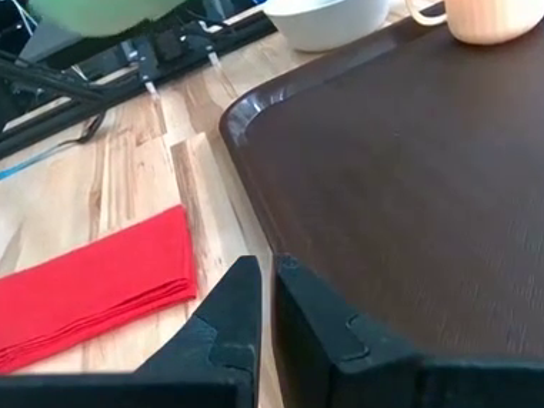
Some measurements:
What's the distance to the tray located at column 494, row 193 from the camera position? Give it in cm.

31.9

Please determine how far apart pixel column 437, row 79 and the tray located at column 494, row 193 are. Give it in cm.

17.1

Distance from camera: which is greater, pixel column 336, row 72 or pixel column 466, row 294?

pixel column 336, row 72

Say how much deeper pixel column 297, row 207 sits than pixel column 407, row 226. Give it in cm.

5.1

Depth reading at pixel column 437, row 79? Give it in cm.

45.0

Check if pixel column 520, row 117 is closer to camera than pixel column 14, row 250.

yes

